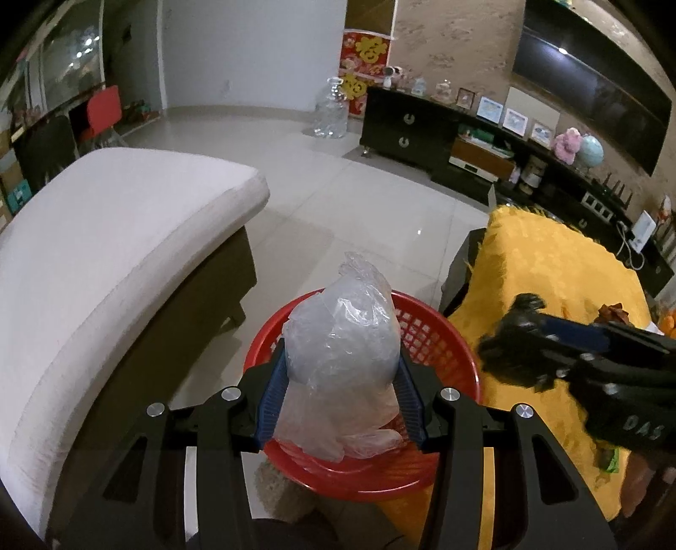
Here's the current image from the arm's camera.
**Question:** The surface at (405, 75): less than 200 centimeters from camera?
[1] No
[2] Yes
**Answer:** [2] Yes

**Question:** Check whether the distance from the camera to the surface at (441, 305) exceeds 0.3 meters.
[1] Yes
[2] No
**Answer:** [1] Yes

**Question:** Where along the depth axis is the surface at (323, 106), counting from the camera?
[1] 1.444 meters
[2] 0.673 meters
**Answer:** [1] 1.444 meters

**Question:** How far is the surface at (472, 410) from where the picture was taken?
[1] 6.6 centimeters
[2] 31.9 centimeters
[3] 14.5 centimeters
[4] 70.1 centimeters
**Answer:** [1] 6.6 centimeters

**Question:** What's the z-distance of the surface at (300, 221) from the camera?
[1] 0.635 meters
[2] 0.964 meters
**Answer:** [2] 0.964 meters

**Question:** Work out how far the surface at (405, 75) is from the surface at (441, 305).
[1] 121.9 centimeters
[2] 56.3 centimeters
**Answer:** [1] 121.9 centimeters

